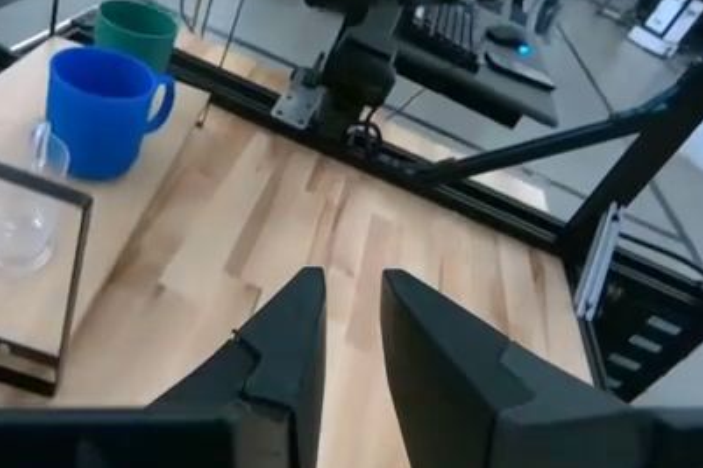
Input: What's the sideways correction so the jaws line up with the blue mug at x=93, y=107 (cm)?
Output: left 17.5 cm
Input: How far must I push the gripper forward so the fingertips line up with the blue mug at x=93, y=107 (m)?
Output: 0.343 m
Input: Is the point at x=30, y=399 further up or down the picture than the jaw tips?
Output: down
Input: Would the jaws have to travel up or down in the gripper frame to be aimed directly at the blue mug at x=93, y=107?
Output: down
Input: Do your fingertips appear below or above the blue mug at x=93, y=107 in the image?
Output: below
